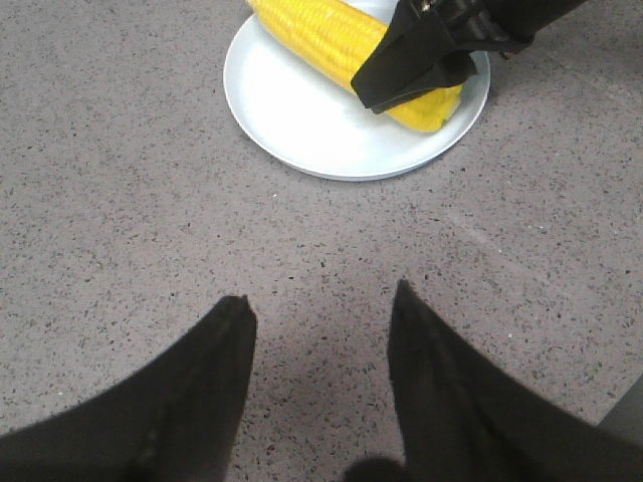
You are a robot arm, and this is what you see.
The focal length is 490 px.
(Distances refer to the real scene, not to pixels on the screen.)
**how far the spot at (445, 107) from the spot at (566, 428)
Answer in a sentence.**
Going straight from the spot at (445, 107) to the spot at (566, 428) covers 10.1 inches.

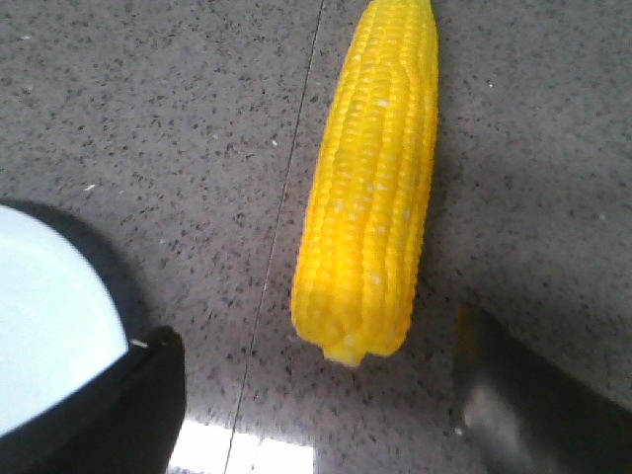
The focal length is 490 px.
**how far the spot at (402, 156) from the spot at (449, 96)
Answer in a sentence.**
Going straight from the spot at (402, 156) to the spot at (449, 96) covers 2.8 inches.

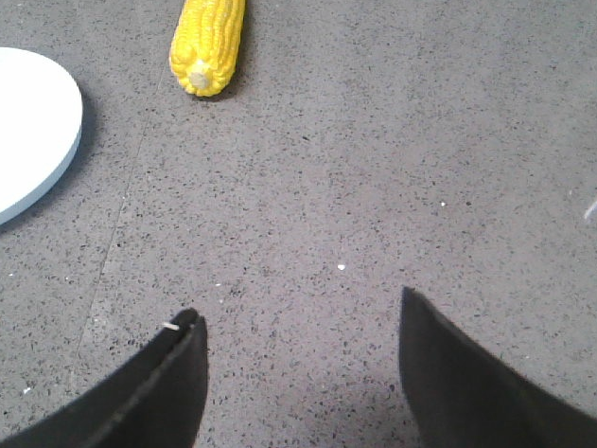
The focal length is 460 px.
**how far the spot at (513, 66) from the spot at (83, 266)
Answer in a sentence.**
Going straight from the spot at (513, 66) to the spot at (83, 266) covers 14.6 inches.

